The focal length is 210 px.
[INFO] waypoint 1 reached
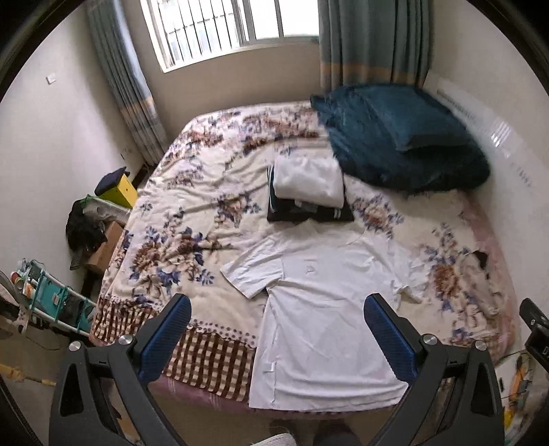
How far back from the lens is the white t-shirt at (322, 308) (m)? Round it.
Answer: Its depth is about 0.49 metres.
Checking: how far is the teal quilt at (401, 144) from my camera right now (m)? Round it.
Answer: It's 0.59 metres away.
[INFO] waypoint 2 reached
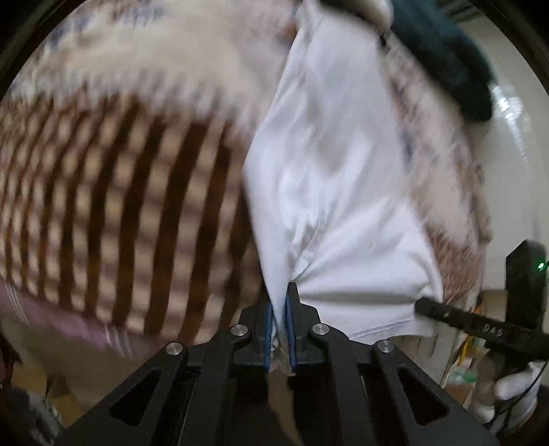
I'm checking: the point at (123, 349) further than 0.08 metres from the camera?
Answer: Yep
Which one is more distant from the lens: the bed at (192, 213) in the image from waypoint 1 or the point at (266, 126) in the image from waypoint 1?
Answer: The point at (266, 126) in the image from waypoint 1 sits farther back.
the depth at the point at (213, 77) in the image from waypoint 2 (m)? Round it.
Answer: Around 0.13 metres.
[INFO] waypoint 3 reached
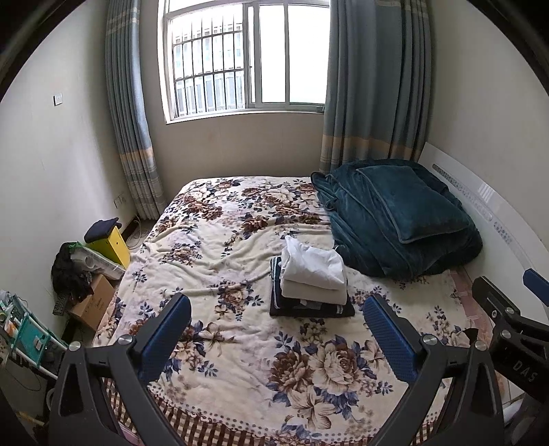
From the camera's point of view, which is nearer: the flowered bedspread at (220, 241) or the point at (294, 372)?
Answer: The point at (294, 372), I think.
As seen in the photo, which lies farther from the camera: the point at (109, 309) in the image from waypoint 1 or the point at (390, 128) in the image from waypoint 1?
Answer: The point at (390, 128) in the image from waypoint 1 is further.
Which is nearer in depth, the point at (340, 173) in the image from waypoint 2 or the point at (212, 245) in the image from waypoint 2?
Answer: The point at (212, 245) in the image from waypoint 2 sits closer.
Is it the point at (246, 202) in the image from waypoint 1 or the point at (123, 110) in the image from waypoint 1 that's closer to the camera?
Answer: the point at (246, 202) in the image from waypoint 1
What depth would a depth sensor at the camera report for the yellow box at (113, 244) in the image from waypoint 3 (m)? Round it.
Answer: I'd say 1.14 metres.
